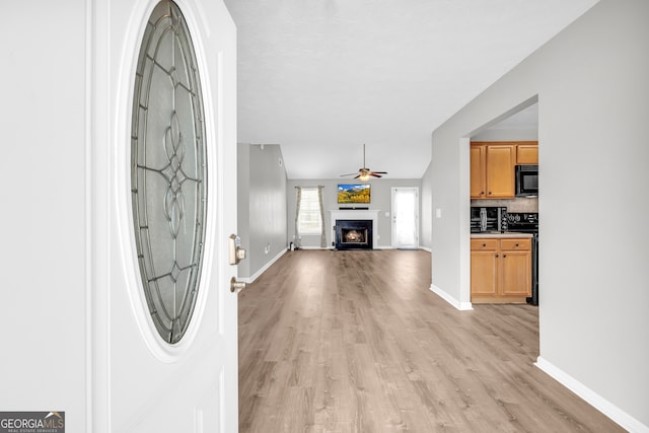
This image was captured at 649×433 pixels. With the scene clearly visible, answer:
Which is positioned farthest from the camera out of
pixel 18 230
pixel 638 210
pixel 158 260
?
pixel 638 210

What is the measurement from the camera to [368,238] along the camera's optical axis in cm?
989

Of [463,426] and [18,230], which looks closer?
[18,230]

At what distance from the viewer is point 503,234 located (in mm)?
3932

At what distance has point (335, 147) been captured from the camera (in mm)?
7781

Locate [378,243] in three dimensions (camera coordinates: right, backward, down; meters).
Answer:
(1.74, -9.99, 0.88)

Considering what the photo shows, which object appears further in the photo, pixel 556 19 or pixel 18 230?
pixel 556 19

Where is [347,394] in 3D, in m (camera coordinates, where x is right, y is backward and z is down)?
(0.14, -1.96, 1.12)

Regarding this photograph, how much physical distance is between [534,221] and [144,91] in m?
5.28

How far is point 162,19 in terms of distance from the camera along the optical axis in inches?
29.7

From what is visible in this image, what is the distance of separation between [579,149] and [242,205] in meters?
4.45

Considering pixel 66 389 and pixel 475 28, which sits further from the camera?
pixel 475 28

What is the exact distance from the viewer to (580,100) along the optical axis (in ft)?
6.59

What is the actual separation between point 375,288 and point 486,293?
152 cm

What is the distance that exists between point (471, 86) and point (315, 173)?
6.72 metres

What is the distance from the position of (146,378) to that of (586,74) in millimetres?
2706

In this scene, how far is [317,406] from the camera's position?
72.9 inches

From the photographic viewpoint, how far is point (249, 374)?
220cm

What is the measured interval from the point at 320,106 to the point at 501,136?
261cm

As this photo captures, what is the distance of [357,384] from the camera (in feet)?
6.79

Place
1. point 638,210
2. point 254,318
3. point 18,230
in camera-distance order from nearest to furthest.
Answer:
point 18,230 → point 638,210 → point 254,318

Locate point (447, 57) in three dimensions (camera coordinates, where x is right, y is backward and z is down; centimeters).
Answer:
(100, -254, -130)

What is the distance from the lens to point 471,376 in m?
2.19
